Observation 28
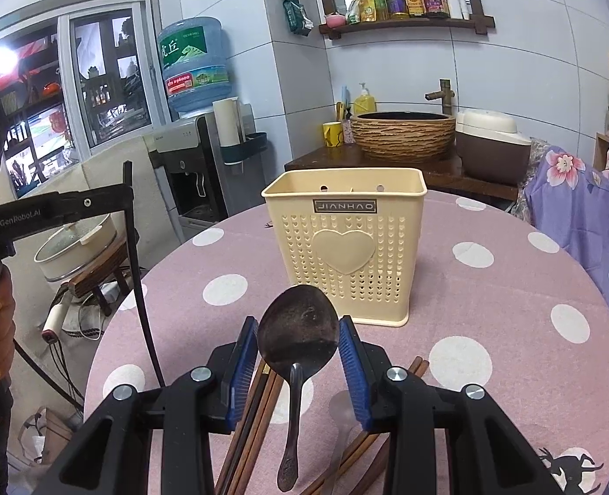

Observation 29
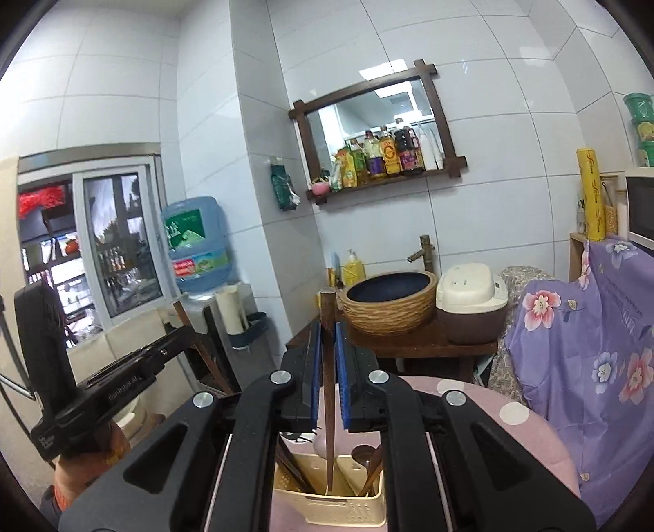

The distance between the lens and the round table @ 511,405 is thirty-seven centimetres.
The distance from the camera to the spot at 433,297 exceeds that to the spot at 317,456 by fifty-four centimetres.
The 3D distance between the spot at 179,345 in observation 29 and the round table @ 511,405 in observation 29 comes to sixty centimetres.
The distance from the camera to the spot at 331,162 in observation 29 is one hundred nineteen centimetres.
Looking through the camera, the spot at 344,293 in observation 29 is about one hundred centimetres away.
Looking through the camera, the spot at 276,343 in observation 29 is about one hundred nine centimetres away.
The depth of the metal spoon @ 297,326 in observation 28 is eleven centimetres.
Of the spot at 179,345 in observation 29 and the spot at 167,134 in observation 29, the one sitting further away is the spot at 167,134 in observation 29.
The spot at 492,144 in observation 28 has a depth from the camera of fifty-two centimetres.
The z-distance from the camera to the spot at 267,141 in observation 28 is one hundred one centimetres.
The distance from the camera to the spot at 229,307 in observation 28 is thirty-four centimetres.
